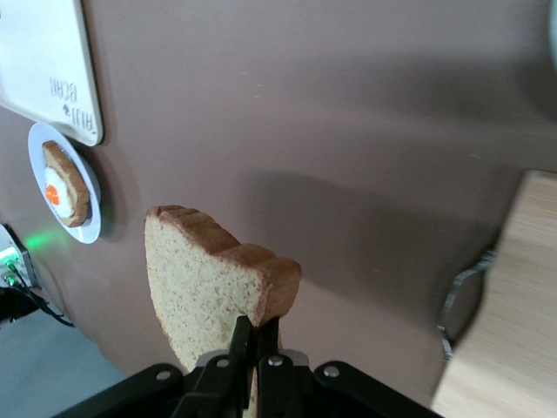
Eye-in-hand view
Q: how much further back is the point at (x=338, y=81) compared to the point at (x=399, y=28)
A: 3.8 cm
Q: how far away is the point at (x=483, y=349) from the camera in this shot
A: 26.7 cm
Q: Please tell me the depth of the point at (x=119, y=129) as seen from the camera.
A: 47.5 cm
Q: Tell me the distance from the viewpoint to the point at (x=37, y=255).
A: 97.8 cm
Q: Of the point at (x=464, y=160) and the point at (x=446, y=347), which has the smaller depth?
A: The point at (x=464, y=160)
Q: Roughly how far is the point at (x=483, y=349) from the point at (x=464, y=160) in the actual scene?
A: 15.3 cm
